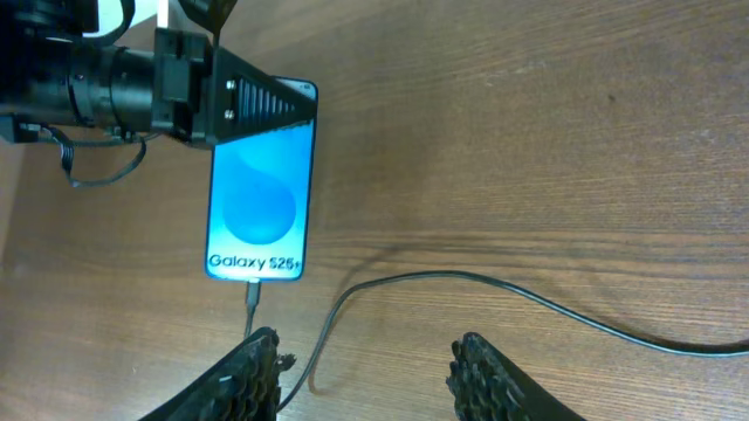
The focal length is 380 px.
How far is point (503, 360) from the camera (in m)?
0.075
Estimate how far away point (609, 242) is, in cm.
26.2
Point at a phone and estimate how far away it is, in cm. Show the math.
Position in the image: (261, 177)
Edges: (253, 281), (265, 134)
Size in the image = √((265 − 253)² + (281 − 134)²) = 147 px
Real size ≈ 11.3 cm
Distance from the camera = focal length × real size / size in the image = 380 × 11.3 / 147 = 29.2 cm
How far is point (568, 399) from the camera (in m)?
0.256
